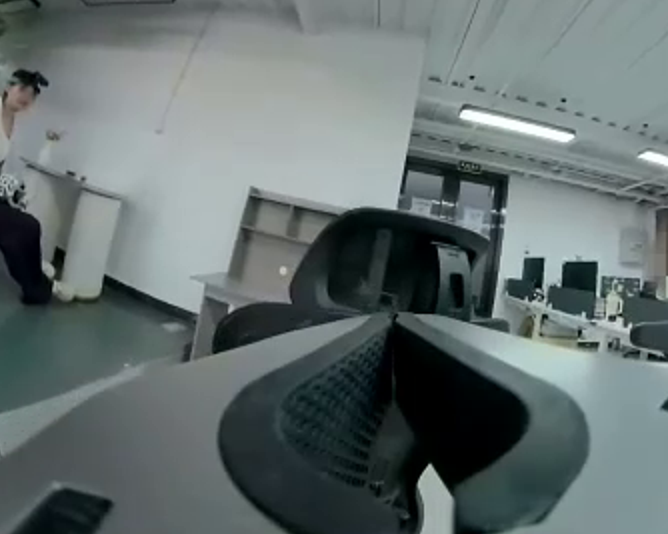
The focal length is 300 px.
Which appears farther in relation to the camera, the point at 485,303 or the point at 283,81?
the point at 485,303

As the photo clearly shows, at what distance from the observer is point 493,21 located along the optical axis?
1471 millimetres

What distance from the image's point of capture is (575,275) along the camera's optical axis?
254.6 cm

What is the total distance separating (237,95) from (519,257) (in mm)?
4325

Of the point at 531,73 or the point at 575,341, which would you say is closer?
the point at 531,73

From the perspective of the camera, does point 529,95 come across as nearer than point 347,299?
No

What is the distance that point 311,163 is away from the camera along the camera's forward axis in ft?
6.547

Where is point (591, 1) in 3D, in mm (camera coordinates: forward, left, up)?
(963, -1615, 1587)

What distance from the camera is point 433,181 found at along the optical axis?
441.3cm

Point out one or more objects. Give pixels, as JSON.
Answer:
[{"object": "pale desk", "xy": [237, 291]}, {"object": "chair", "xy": [389, 261]}]

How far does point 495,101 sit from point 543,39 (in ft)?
3.190

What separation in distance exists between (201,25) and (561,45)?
10.205 ft

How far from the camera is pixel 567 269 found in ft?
8.862

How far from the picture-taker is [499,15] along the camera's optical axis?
1.395 meters

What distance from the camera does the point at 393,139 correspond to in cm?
191.3

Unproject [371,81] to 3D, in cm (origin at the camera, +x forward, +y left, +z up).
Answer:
(190.6, -23.7, 134.5)

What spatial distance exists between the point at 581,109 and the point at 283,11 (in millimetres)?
3139

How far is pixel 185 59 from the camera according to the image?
2091 millimetres
